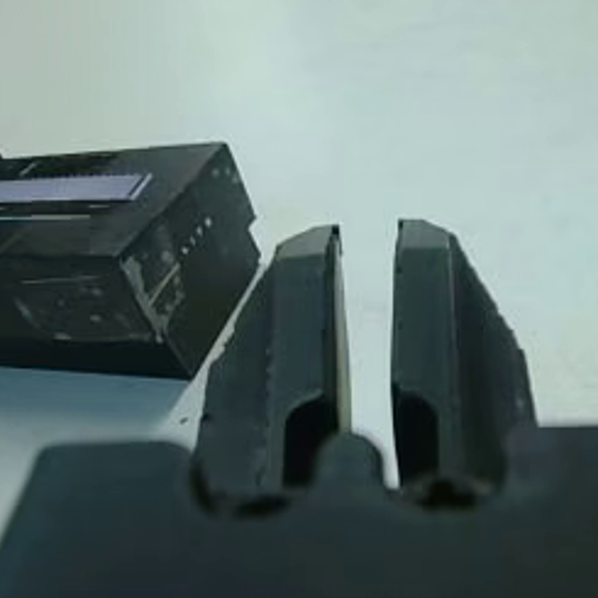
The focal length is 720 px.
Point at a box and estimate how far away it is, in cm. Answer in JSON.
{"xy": [108, 262], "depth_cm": 16.8}
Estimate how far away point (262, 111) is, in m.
0.30
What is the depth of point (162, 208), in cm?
18.0
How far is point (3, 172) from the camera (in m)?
0.22
